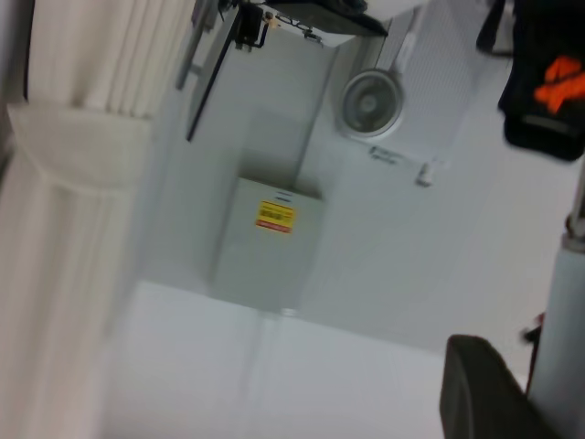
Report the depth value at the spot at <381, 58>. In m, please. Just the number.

2.66

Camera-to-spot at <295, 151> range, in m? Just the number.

3.04

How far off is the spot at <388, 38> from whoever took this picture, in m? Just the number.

2.64

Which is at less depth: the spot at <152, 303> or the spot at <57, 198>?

spot at <57, 198>

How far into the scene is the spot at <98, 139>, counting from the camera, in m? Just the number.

0.69

